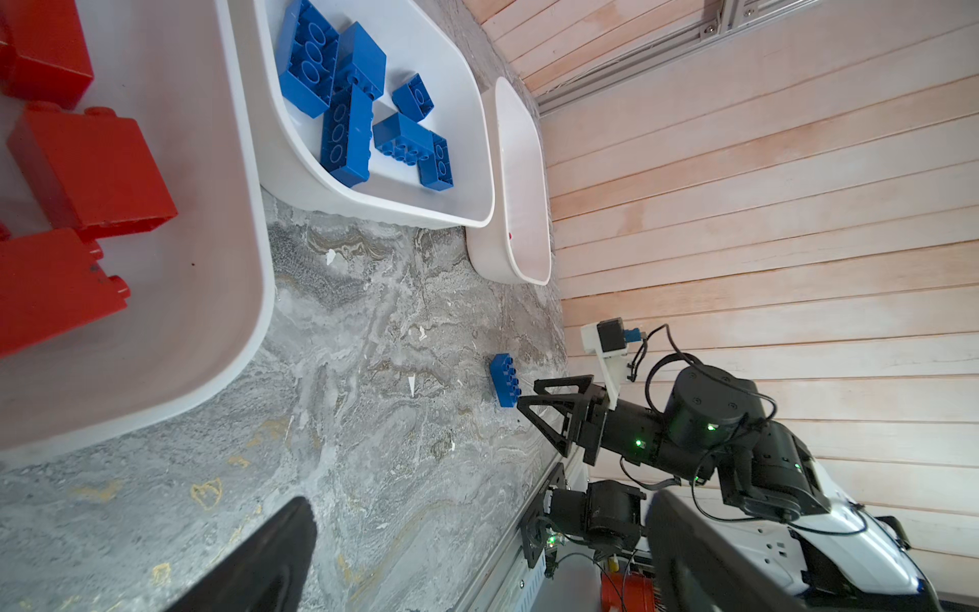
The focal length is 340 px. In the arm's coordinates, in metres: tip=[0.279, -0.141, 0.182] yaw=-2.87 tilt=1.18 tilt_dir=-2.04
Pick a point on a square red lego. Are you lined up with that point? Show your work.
Square red lego: at (83, 158)
Where the gripper would land, going straight down: (196, 473)
Offset right in the picture ~ -0.072 m
Offset up in the picture ~ 0.114 m
Picture right, in the arm's axes = (cos(yaw), sin(yaw)) = (cos(-2.87), sin(-2.87)) = (-0.963, -0.268)
Picture up, in the arm's axes = (-sin(yaw), cos(yaw)) = (0.268, -0.963)
Move = offset right * picture right + offset up * picture up = -0.072 * (-0.963, -0.268) + 0.114 * (0.268, -0.963) = (0.100, -0.090) m
Target = tip + move = (0.279, -0.141) + (0.100, -0.090) = (0.379, -0.231) m
Length of the move = sqrt(0.100**2 + (-0.090)**2) = 0.135 m
Lined up (within 0.02 m)? 0.135 >= 0.02, so no
